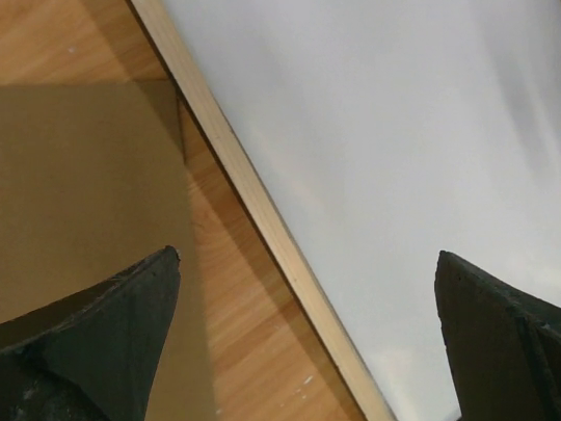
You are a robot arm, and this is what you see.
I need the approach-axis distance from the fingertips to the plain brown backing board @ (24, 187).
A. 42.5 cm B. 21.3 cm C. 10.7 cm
C
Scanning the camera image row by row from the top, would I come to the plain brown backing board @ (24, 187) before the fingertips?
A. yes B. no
A
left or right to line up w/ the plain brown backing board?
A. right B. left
B
